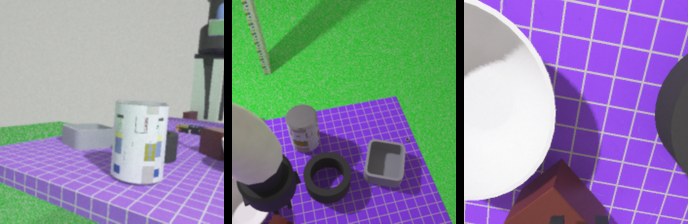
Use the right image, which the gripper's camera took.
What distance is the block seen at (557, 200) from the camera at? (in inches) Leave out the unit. 6.9
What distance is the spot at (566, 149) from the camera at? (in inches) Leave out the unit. 9.0
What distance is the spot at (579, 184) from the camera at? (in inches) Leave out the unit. 8.7
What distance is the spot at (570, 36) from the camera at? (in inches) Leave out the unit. 8.3
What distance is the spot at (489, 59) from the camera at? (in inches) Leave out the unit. 8.4
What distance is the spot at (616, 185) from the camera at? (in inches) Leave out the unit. 9.1
